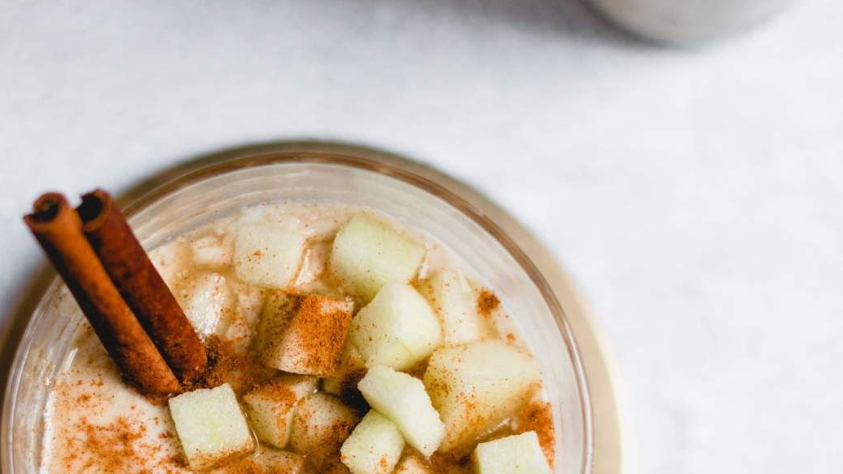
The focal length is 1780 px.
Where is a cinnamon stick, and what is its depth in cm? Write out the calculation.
Location: (98, 296)
Edges: (38, 199), (162, 396)
Apparent size = sqrt((162 - 38)^2 + (396 - 199)^2) = 233 px
Real size: about 3.1 cm
Depth = focal length * real size / apparent size = 1780 * 3.1 / 233 = 23.7 cm
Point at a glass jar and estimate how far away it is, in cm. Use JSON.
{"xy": [219, 204], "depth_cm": 26.6}
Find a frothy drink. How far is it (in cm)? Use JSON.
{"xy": [305, 463], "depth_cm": 25.3}
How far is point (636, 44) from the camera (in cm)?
28.5
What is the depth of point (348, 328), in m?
0.251
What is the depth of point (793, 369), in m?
0.284
